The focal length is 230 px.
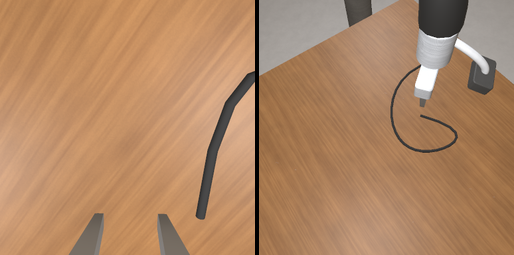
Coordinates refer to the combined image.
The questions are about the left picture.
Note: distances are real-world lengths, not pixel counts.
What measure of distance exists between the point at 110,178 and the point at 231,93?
0.085 metres

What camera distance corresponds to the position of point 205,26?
11.4 centimetres

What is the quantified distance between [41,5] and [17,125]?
6.6cm

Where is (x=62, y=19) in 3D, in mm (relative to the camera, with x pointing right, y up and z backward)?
(-33, 55, -117)

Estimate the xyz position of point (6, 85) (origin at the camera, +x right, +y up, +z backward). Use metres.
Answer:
(-0.066, 0.023, -0.128)

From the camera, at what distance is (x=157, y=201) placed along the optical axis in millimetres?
141

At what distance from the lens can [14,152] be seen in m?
0.138

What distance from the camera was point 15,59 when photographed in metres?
0.124

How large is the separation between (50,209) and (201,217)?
0.094 meters

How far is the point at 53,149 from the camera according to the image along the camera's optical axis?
0.445 ft

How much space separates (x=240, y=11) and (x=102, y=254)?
16.7cm

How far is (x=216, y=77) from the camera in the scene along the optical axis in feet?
0.393

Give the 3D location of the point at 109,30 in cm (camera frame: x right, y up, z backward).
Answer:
(-0.9, 5.0, -11.7)

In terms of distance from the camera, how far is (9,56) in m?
0.124

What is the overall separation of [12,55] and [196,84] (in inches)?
3.90

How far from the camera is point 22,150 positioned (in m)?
0.137

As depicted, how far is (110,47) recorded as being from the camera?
0.119 metres
